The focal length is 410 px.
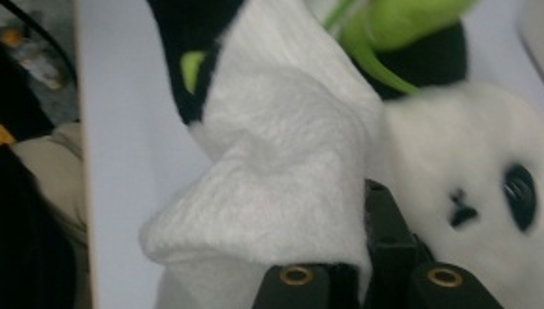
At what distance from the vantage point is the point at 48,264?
1.148 ft

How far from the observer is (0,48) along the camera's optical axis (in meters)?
0.51

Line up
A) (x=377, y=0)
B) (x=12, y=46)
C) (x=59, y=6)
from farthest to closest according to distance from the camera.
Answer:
(x=59, y=6), (x=12, y=46), (x=377, y=0)

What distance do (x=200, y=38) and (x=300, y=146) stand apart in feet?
0.35

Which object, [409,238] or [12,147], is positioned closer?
[409,238]

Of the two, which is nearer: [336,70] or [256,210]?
[256,210]

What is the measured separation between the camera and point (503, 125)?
137mm

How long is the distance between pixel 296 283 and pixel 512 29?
292 millimetres

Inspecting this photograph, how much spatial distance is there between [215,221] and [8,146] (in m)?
0.43

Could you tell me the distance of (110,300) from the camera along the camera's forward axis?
243mm

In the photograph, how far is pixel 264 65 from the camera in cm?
11.6

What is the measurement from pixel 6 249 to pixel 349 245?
345 mm

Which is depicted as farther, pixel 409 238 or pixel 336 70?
pixel 336 70

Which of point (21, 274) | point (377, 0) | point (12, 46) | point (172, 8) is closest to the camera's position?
point (377, 0)

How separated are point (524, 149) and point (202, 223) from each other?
0.12 m

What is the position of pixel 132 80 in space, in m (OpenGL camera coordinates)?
(-0.104, 0.056, -0.322)

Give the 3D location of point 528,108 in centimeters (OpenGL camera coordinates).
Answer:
(9.8, 1.8, -14.9)

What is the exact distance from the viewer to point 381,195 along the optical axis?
0.322ft

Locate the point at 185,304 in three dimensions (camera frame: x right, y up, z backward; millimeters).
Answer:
(-49, -86, -233)

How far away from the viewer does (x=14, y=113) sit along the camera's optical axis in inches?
22.20

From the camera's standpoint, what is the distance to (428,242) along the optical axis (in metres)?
0.12

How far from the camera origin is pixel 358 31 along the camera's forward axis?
0.474 feet

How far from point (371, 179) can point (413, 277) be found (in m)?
0.06
